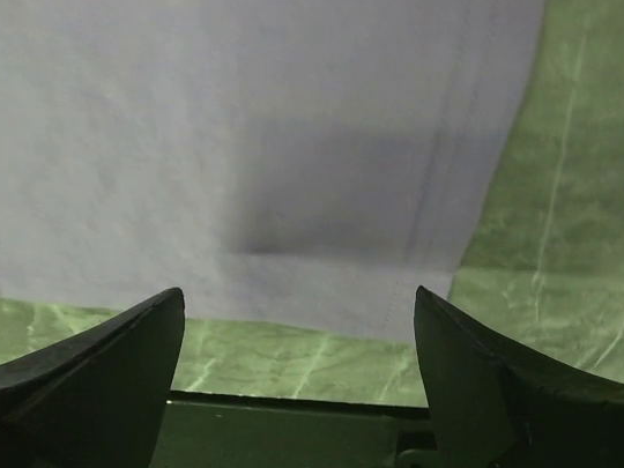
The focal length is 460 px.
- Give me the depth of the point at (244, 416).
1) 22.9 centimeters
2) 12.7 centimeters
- 1) 22.9 centimeters
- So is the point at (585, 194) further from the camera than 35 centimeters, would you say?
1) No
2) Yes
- 1) No
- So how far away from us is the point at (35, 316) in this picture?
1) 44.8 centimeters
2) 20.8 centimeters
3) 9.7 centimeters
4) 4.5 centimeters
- 2) 20.8 centimeters
